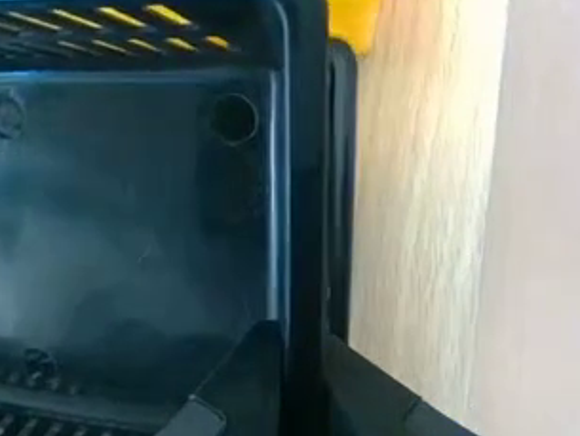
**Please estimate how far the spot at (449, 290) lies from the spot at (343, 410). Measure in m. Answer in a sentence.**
A straight line from the spot at (449, 290) to the spot at (343, 410) would be 0.105m long.

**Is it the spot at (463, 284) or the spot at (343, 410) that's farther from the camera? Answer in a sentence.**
Out of the spot at (463, 284) and the spot at (343, 410), the one further from the camera is the spot at (463, 284).

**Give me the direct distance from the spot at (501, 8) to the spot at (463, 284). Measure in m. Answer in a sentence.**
In the real scene, the spot at (501, 8) and the spot at (463, 284) are separated by 0.080m, point to point.

